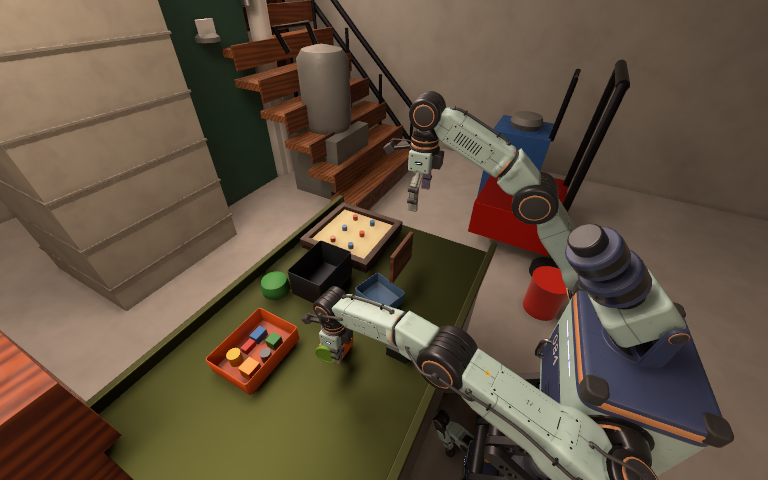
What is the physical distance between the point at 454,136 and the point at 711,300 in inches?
110.44

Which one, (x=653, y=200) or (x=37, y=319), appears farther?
(x=653, y=200)

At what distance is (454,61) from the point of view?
3644 millimetres

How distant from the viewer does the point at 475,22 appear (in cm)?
335.0

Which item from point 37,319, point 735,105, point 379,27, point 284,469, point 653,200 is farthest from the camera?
point 379,27

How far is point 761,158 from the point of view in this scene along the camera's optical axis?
2905 millimetres

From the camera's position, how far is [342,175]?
2.92m

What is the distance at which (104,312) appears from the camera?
218.9 cm

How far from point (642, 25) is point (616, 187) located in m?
1.51

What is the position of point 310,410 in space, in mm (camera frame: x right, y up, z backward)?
(-223, -517, -1001)

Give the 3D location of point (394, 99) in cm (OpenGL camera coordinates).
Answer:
(13.5, 180.0, -422.6)

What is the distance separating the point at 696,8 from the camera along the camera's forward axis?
8.538 ft

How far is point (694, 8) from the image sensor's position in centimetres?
260.7

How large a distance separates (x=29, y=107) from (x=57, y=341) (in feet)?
4.53

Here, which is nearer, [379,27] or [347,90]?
[347,90]

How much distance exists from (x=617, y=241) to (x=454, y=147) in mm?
372

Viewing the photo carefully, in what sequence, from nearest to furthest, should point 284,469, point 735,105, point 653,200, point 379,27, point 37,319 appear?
point 284,469 < point 37,319 < point 735,105 < point 653,200 < point 379,27

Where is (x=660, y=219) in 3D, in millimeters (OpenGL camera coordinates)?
(2615, 194, -3120)

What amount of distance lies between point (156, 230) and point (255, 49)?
168.4cm

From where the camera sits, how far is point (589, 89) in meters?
3.21

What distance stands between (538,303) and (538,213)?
160.7cm

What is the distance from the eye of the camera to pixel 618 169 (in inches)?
136.76

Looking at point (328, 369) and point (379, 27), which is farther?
point (379, 27)
